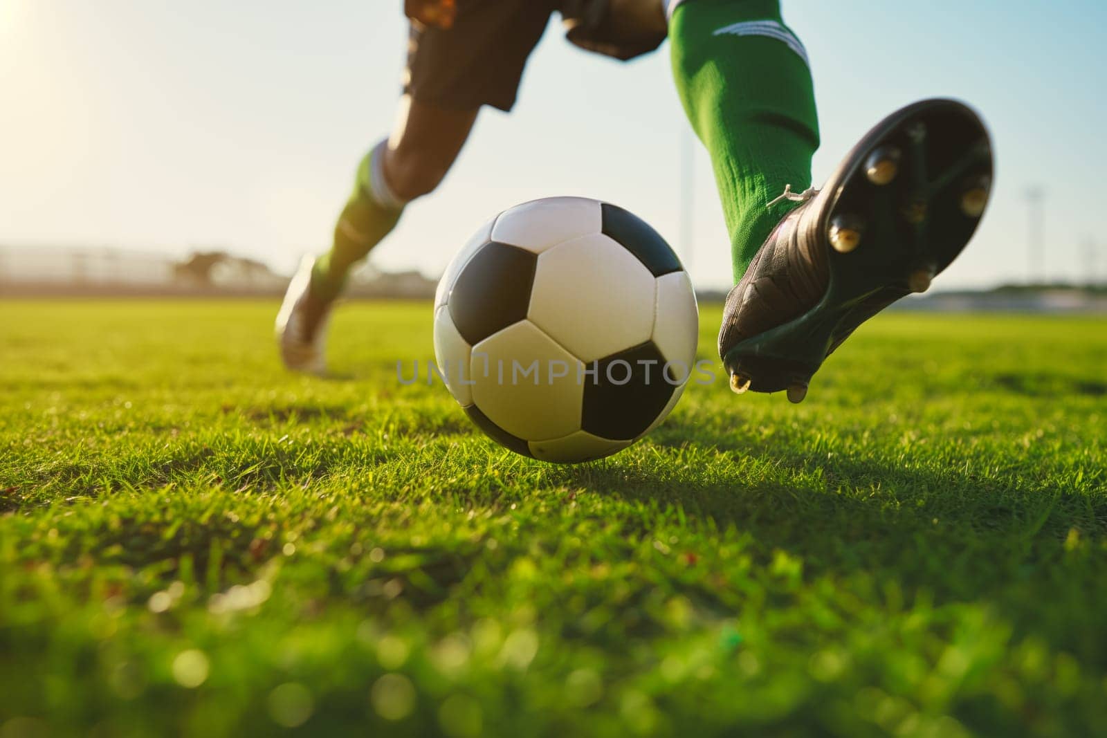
Question: how far away is the black soccer cleat at (858, 243) from the soccer ball at (564, 328)
[1] 23.7 centimeters [2] 11.2 centimeters [3] 50.4 centimeters
Answer: 1

Question: what is distance of pixel (522, 352) to the camera
[1] 97.9 centimeters [2] 69.1 centimeters [3] 48.8 centimeters [4] 138.8 centimeters
Answer: 2

Question: Report the depth value at the soccer ball.
[1] 68.5 centimeters [2] 298.5 centimeters [3] 622.9 centimeters [4] 143.0 centimeters
Answer: 1

Question: What distance separates the green sock at (355, 228) from the camera?
[1] 45.5 centimeters [2] 75.3 centimeters [3] 124.7 centimeters
Answer: 3

